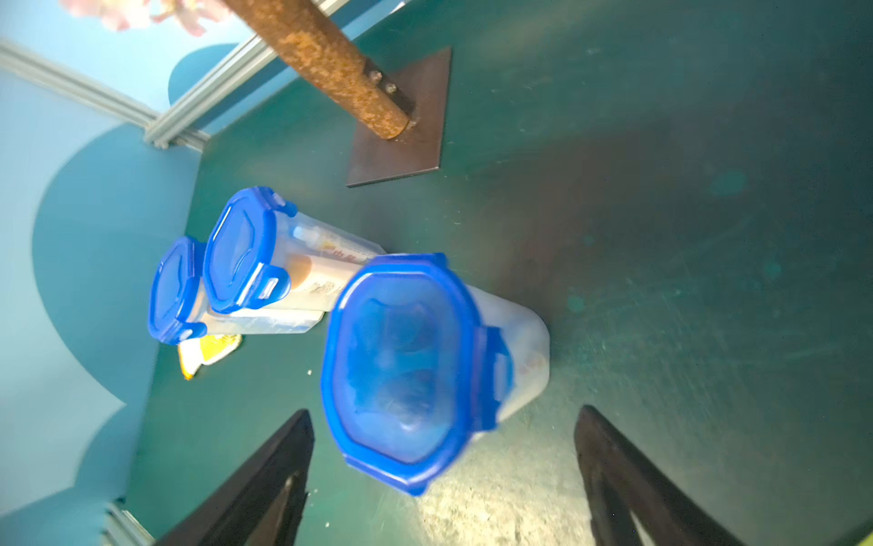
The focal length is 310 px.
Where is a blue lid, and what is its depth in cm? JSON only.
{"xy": [410, 395], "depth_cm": 11.9}
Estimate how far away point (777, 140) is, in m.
0.188
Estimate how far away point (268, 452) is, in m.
0.075
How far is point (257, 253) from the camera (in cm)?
20.6
